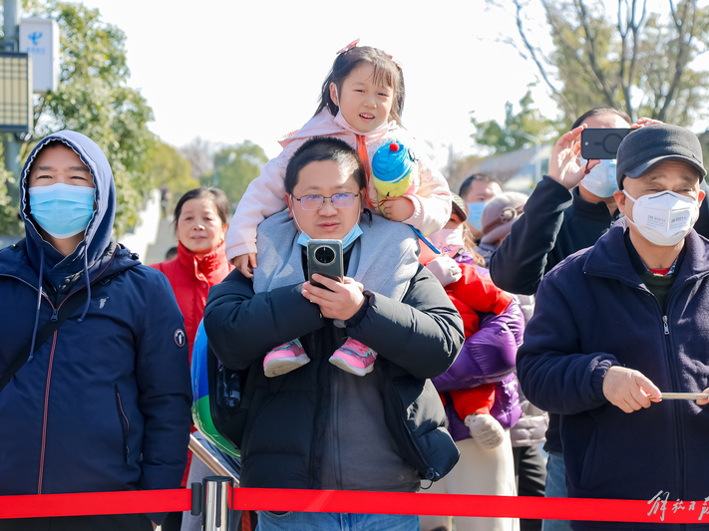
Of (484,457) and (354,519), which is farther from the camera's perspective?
(484,457)

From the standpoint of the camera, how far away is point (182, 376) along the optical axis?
250cm

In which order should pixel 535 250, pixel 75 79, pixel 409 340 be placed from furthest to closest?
pixel 75 79, pixel 535 250, pixel 409 340

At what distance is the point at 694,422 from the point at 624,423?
0.21 metres

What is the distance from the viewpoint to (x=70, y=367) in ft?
7.64

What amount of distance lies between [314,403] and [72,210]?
1.09m

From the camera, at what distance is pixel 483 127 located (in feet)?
217

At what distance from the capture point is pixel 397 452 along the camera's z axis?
7.53 ft

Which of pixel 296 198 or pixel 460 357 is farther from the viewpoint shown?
pixel 460 357

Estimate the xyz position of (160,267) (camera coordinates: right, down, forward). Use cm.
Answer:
(-123, 1, 455)

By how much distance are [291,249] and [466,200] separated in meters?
3.77

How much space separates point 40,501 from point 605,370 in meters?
1.80

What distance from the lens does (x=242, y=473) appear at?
2394 mm

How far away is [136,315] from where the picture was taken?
246 cm

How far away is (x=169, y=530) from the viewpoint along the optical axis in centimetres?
399

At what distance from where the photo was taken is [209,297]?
2.48 m

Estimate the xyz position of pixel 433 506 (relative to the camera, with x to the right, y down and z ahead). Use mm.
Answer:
(248, 760, 2262)

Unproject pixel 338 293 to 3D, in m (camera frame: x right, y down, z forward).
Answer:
(-0.05, 0.08, 2.17)

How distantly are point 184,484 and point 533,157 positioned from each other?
56584mm

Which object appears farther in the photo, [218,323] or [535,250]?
[535,250]

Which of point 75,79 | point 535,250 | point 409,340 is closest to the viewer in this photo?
point 409,340

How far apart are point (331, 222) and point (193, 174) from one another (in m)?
76.6

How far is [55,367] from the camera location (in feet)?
7.61
